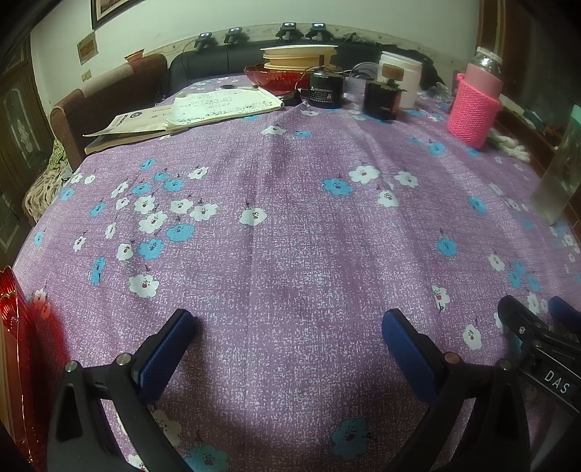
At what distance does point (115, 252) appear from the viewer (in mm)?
137

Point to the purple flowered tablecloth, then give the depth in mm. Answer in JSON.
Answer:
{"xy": [291, 225], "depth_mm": 151}

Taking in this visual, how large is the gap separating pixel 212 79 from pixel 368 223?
23.55 inches

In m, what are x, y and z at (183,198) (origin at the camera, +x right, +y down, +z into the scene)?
(-0.086, -0.038, 0.170)

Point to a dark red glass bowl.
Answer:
[274, 77]

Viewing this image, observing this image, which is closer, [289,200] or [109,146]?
[289,200]

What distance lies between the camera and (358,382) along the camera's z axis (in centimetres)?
9.1

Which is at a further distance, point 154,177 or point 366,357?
point 154,177

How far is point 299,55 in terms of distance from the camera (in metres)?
0.281

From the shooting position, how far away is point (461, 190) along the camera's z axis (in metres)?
0.181

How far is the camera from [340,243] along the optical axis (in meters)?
0.142

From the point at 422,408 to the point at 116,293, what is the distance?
19.8cm

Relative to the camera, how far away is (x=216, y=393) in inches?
3.47

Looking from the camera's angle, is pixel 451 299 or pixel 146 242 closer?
pixel 451 299

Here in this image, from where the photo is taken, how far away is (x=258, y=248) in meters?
0.140

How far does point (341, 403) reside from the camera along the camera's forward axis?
85 mm

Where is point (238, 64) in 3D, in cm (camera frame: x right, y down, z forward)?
(-29.4, -108.5, 100.2)

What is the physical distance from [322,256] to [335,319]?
40 mm

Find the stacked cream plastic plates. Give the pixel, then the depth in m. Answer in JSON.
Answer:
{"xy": [300, 58], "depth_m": 0.286}

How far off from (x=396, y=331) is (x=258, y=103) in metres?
0.346
